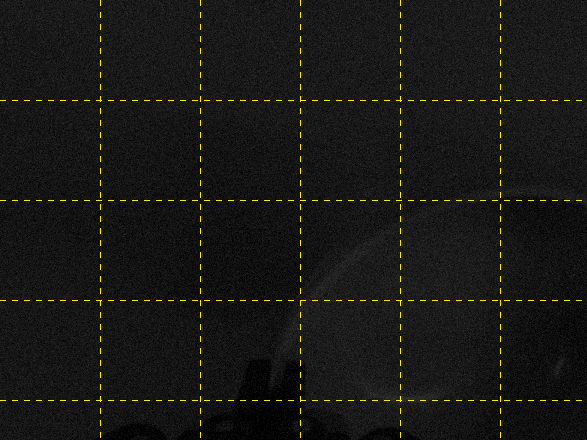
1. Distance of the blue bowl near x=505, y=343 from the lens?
18.8 centimeters
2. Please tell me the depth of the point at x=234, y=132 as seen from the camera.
31.4 centimeters
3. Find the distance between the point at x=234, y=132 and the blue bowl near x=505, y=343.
20.3 centimeters
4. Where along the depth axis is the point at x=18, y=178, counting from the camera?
32.1 centimeters
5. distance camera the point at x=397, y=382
19.4 centimeters
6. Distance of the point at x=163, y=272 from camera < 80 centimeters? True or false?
True
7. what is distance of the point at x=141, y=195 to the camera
32.6 centimeters
